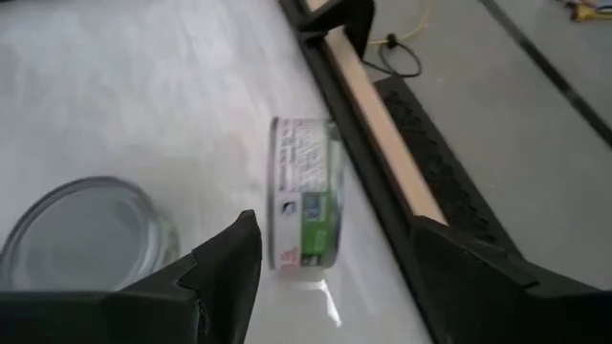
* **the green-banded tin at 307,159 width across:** 0.030 m
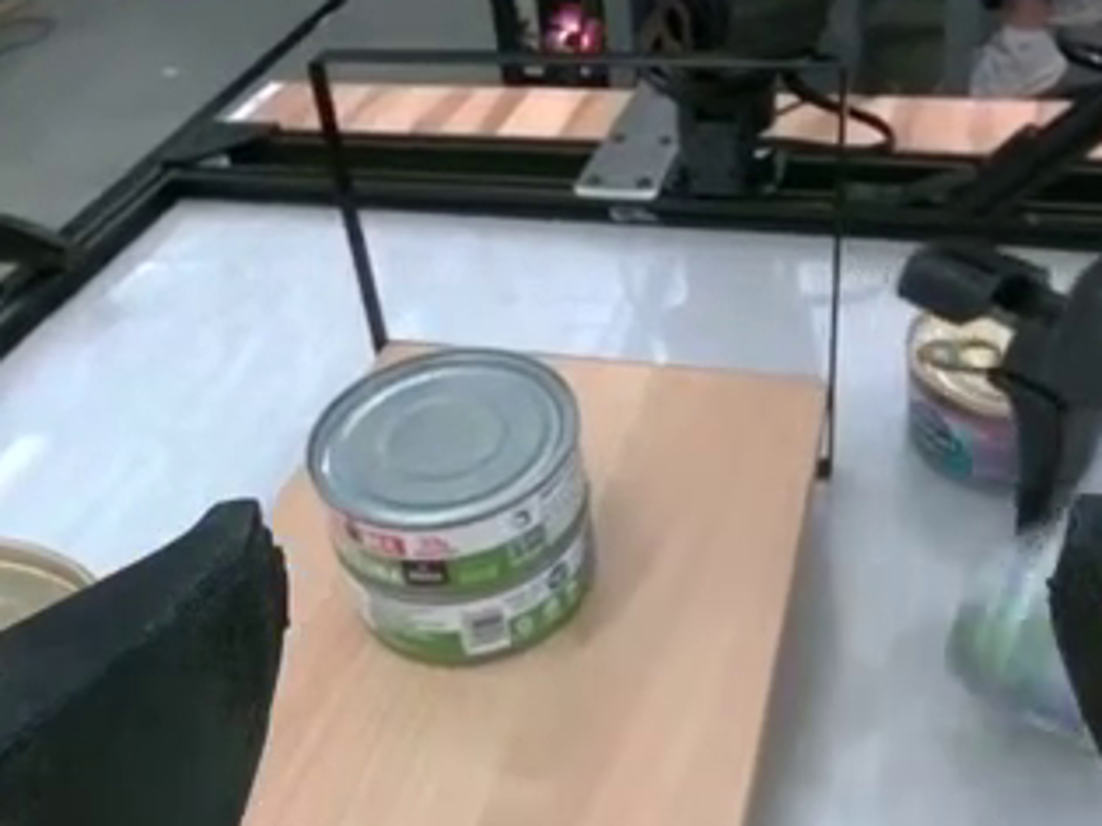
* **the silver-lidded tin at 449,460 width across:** 0.077 m
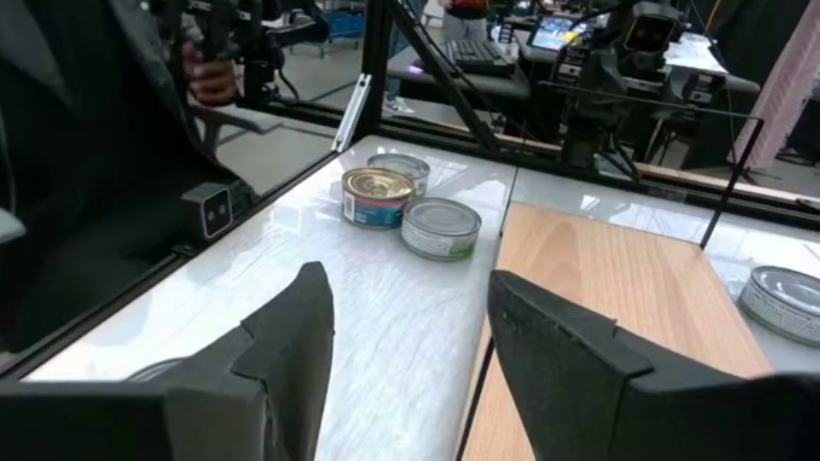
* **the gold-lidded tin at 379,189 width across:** 0.076 m
